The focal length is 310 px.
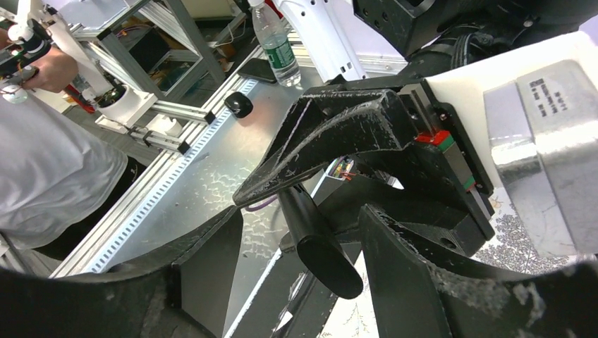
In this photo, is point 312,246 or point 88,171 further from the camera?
point 88,171

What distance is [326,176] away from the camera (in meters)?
0.58

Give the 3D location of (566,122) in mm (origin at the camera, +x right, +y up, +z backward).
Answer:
(60, 11, -68)

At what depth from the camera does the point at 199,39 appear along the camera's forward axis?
2.31 meters

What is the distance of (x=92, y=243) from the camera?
2.235 ft

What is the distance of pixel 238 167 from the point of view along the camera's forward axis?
674 mm

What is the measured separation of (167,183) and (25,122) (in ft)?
1.32

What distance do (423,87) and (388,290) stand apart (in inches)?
3.11

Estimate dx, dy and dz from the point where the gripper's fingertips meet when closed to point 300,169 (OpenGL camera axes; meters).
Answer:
(0.000, 0.020, -0.012)

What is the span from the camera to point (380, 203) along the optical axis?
175 mm

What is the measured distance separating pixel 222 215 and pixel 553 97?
0.370ft

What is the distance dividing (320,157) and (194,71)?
99.22 inches

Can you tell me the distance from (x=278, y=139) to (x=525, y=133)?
0.14 meters

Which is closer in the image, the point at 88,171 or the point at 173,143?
the point at 173,143

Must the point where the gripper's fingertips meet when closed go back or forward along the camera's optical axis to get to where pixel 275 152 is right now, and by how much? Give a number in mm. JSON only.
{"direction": "forward", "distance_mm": 49}

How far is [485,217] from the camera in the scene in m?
0.14

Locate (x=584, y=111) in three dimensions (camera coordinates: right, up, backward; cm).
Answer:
(6.3, 1.4, -6.7)

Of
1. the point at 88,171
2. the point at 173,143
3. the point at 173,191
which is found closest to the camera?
the point at 173,191

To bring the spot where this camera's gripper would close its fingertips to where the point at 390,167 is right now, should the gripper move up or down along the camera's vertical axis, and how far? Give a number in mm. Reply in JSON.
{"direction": "up", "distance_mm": 21}

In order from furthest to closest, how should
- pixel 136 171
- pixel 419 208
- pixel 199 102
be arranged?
pixel 199 102, pixel 136 171, pixel 419 208

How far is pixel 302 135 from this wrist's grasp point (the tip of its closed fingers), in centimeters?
5.1

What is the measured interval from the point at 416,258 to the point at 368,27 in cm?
72.8

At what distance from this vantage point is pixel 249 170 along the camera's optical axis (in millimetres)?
658

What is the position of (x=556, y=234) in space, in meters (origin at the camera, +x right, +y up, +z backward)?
(0.068, -0.017, -0.080)

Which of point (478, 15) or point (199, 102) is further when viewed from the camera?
point (199, 102)

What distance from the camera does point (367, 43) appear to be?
736 millimetres

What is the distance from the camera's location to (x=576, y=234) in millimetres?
78
